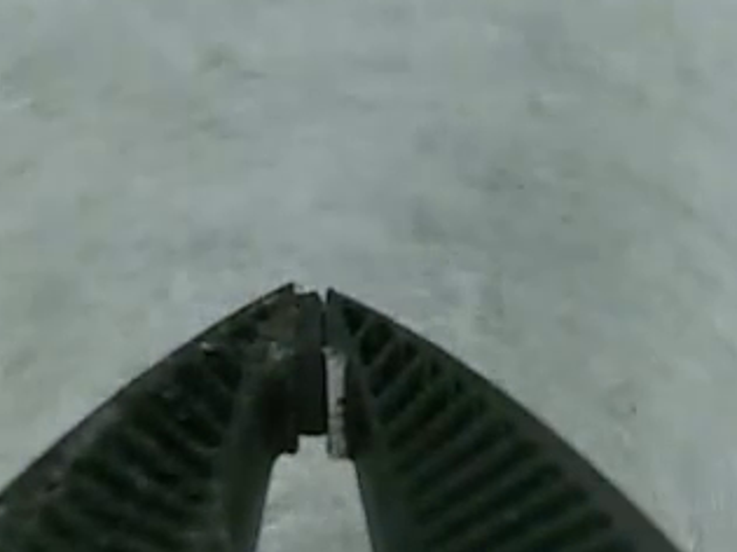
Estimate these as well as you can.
### Distance of the point at (83, 349) from the lens?
about 269 mm

### Is the point at (33, 202) more than 100 mm from where the picture was taken? Yes or no?
yes

### quick q: the point at (506, 204) under 140 mm from the cam? Yes or no?
no

### Is the camera closer to the point at (26, 323) than to the point at (541, 359)? Yes or no?
yes

### Figure out whether the point at (143, 424) or the point at (335, 59) is nearer the camera.
the point at (143, 424)

